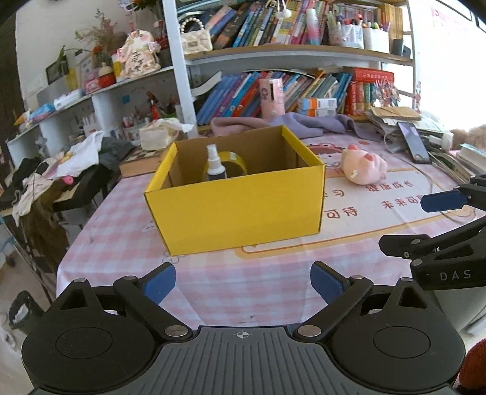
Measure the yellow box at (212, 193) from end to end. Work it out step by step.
Real size ≈ 23.6 cm
Opposite edges: (147, 203), (324, 176)
Size in pixels = √((324 − 147)² + (203 − 176)²) = 179 px
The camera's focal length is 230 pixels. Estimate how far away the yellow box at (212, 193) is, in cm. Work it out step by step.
Depth = focal length × real size ÷ size in pixels = 230 × 23.6 ÷ 179 = 30.3 cm
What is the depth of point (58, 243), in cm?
58.3
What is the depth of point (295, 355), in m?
0.049
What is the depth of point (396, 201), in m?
0.382
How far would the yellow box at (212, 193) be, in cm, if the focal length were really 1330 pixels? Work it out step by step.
Depth = focal length × real size ÷ size in pixels = 1330 × 23.6 ÷ 179 = 175.4 cm
